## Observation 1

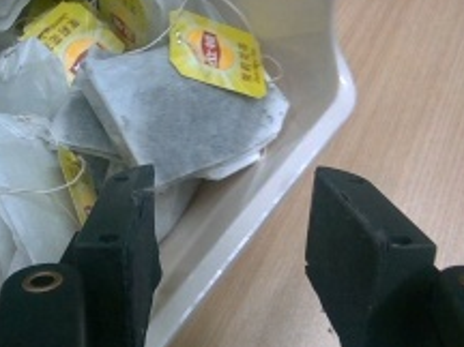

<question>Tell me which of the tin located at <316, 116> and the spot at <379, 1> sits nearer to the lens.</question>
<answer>The tin located at <316, 116></answer>
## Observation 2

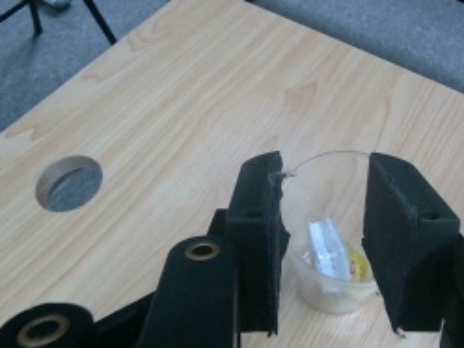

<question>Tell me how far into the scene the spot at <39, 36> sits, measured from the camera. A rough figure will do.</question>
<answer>150 cm</answer>
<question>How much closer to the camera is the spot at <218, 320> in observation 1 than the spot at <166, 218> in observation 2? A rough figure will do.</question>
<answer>14 cm</answer>
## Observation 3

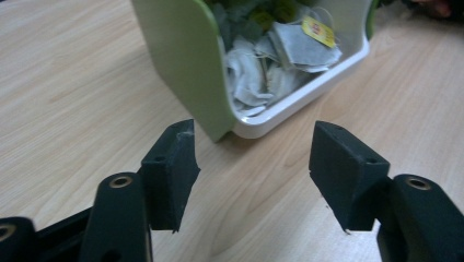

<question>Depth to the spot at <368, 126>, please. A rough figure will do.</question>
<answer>22 cm</answer>
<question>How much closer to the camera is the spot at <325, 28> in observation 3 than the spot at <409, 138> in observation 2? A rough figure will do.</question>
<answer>11 cm</answer>
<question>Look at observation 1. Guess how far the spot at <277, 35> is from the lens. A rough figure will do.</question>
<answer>16 cm</answer>
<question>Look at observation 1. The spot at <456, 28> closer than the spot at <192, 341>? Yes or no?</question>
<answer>No</answer>
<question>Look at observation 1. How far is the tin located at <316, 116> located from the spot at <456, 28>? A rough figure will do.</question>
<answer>15 cm</answer>
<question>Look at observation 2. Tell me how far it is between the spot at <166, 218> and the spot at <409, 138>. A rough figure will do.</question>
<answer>20 cm</answer>
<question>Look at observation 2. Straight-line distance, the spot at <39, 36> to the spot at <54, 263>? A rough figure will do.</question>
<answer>142 cm</answer>
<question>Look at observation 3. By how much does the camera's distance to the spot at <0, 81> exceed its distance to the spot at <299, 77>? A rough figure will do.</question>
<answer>7 cm</answer>
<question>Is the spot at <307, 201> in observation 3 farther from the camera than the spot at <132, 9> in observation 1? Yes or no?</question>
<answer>Yes</answer>
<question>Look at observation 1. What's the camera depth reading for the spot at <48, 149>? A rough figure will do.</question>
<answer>12 cm</answer>
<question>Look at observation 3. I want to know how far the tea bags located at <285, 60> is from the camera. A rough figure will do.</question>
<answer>18 cm</answer>
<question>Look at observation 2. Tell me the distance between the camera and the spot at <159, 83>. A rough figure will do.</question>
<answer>38 cm</answer>
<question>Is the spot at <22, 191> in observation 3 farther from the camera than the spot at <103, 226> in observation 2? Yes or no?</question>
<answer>No</answer>
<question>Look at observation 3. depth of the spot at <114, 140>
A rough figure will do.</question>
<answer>22 cm</answer>
